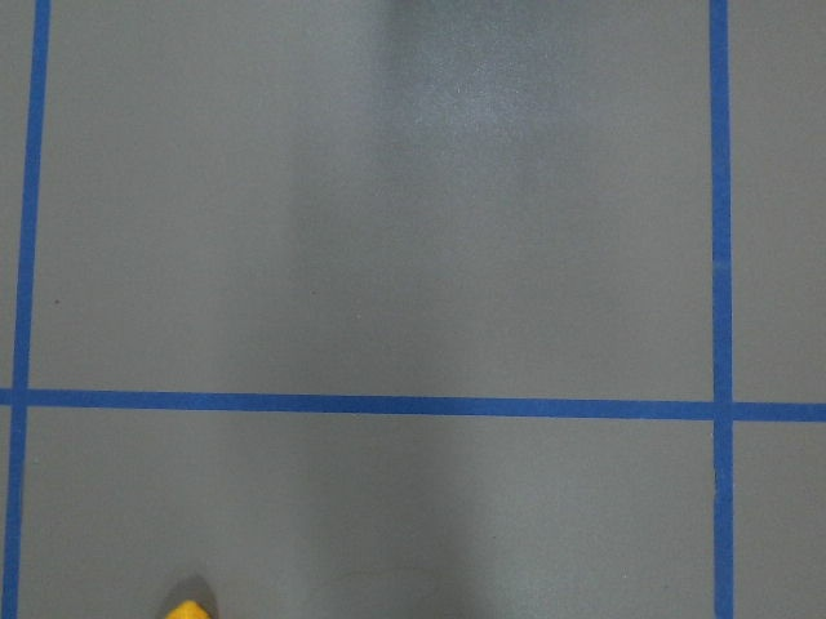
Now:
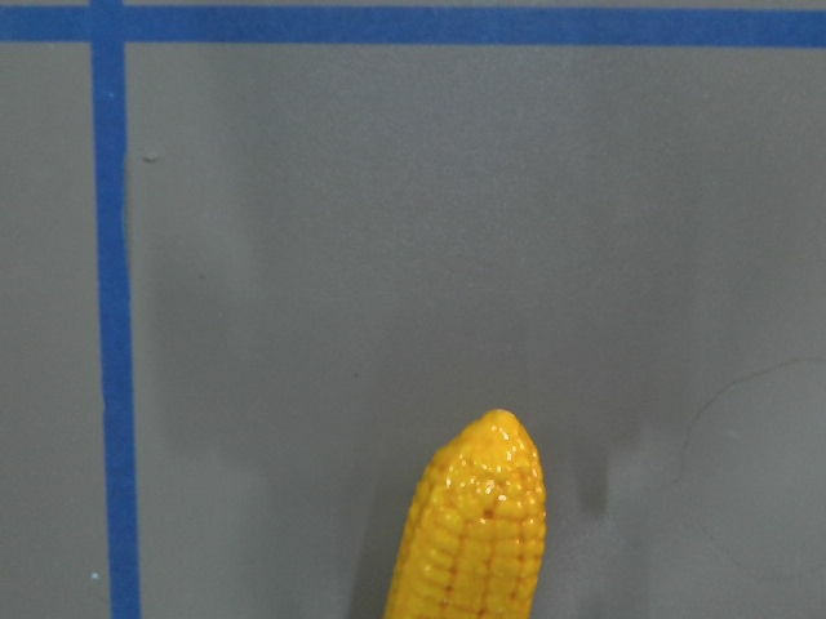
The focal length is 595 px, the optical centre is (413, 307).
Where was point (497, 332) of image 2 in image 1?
[204, 553]
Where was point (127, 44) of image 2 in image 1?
[29, 406]
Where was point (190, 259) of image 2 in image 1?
[52, 513]
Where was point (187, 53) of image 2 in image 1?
[57, 411]
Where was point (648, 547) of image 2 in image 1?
out of view
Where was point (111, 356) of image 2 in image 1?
[10, 564]
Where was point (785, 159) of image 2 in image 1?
[343, 465]
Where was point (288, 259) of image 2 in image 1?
[100, 514]
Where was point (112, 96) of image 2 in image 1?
[20, 431]
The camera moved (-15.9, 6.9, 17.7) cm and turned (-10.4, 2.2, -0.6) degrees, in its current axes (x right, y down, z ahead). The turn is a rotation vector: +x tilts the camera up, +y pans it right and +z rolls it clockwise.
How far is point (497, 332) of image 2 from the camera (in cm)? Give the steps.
Match in image 1: (204, 553)
Lens distortion: small
With the camera's turn undone = (204, 553) rotated by (10.4, -2.2, 0.6) degrees = (188, 434)
Parallax in x = 188 - 497 = -309 px
Pixels from centre = 188 - 413 = -225 px
Depth = (focal length × move right - pixels from centre × move ahead) / parallax = (595 × (-15.9) - (-225) × 17.7) / (-309) = (-9460.5 - (-3982.5)) / (-309) = -5478 / (-309) = 17.7 cm
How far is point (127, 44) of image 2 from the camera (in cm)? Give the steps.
Match in image 1: (29, 406)
Lens distortion: small
With the camera's turn undone = (29, 406) rotated by (10.4, -2.2, 0.6) degrees = (1, 294)
Parallax in y = 294 - 44 = 250 px
Pixels from centre = 294 - 307 = -13 px
Depth = (focal length × move down - pixels from centre × move ahead) / parallax = (595 × 6.9 - (-13) × 17.7) / 250 = (4105.5 - (-230.1)) / 250 = 4335.6 / 250 = 17.3 cm
